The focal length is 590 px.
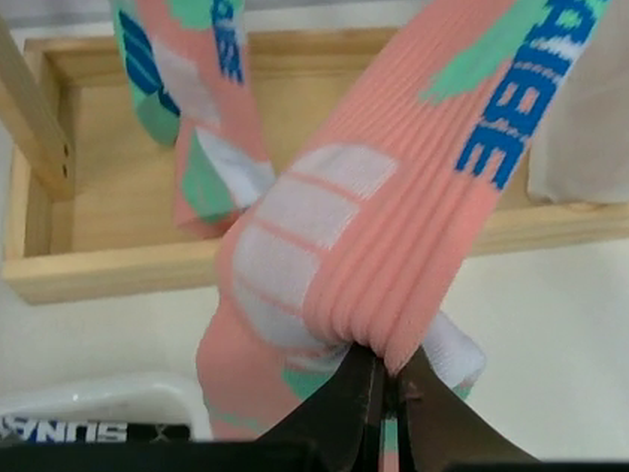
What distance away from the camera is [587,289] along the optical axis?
503 mm

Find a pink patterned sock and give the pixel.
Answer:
[392,238]

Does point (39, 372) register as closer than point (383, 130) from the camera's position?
No

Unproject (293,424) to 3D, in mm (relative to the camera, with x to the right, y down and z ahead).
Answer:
(-3, 28, 86)

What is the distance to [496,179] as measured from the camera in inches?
4.67

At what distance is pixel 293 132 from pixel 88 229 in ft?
0.663

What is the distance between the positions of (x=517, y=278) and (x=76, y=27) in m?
0.513

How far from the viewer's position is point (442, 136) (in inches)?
5.21

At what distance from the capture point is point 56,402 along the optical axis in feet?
1.131

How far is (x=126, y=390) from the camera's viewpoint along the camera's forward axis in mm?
350

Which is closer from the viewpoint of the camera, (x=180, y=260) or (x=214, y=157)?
(x=214, y=157)

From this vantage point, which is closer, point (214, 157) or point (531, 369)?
point (214, 157)

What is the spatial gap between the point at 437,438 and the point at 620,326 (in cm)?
48.4

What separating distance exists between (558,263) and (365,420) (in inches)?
18.90

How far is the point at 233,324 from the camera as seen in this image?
0.163 metres

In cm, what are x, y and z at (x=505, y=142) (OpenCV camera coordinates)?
(4.0, -2.0, 12.1)

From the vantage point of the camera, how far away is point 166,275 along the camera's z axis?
18.54 inches

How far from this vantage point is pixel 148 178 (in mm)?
541
